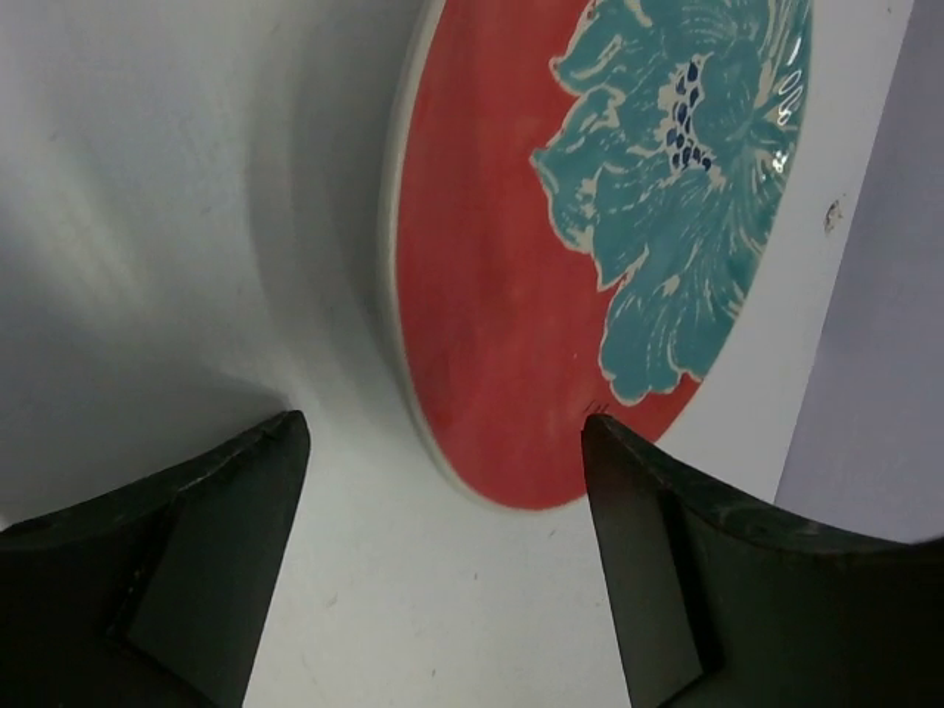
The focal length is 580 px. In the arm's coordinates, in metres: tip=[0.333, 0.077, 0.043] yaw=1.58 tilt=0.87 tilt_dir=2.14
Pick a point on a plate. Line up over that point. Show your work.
Plate: pixel (590, 238)
Spot straight below the gripper: (423, 415)
Error right in the picture ≈ 0.084 m
Error up in the picture ≈ 0.030 m
Picture right, in the arm's axes = (cos(yaw), sin(yaw)) = (cos(1.58), sin(1.58)) = (-0.009, 1.000)
Picture up, in the arm's axes = (-sin(yaw), cos(yaw)) = (-1.000, -0.009)
Move = error right * picture right + error up * picture up = 0.084 * (-0.009, 1.000) + 0.030 * (-1.000, -0.009) = (-0.031, 0.084) m
New position = tip + move = (0.333, 0.077) + (-0.031, 0.084) = (0.302, 0.161) m
Length of the move = sqrt((-0.031)^2 + 0.084^2) = 0.090 m
Lined up before the move (within 0.02 m)? 0.090 >= 0.02, so no
